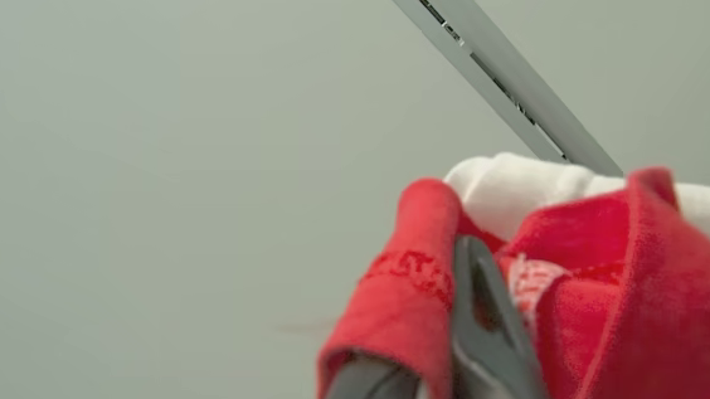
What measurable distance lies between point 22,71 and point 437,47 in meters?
0.40

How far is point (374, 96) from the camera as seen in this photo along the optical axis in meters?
0.66

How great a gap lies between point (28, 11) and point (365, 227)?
1.107 ft

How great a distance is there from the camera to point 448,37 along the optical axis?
0.70m

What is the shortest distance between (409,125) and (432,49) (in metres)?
0.09

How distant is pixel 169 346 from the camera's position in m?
0.52

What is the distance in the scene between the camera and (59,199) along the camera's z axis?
1.689 feet

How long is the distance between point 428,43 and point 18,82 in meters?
0.39

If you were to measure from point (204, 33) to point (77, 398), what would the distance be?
33.8 centimetres

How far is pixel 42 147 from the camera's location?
52.0 centimetres

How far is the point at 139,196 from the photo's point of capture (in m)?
0.54

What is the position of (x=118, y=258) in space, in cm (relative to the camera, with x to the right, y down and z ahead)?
(-19.0, 4.9, 52.0)

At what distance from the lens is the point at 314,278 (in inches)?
22.98

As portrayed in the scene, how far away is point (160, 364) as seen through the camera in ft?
1.67

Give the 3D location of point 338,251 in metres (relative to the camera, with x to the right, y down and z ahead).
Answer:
(-0.015, 0.050, 0.601)

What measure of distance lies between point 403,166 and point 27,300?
357mm

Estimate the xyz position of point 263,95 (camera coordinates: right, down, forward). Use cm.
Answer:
(-8.5, -9.8, 61.4)

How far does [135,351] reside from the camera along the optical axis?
0.50 m
